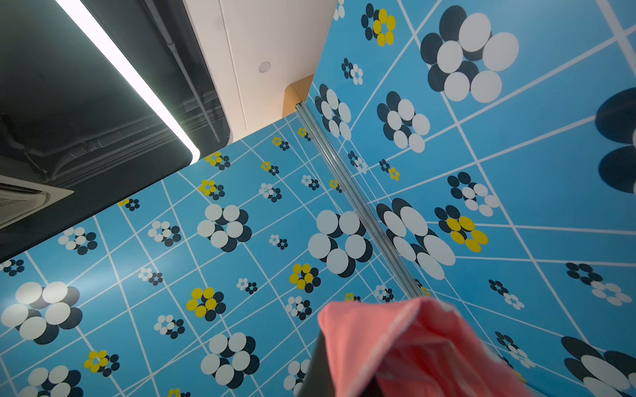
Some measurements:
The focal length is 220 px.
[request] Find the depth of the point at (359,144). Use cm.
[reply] 64.4 cm
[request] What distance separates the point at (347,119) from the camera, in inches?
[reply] 24.9 in
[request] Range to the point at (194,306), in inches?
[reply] 24.4 in
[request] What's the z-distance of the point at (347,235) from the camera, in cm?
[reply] 77.9 cm
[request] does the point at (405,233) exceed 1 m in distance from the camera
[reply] no
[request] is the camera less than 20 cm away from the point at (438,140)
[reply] no
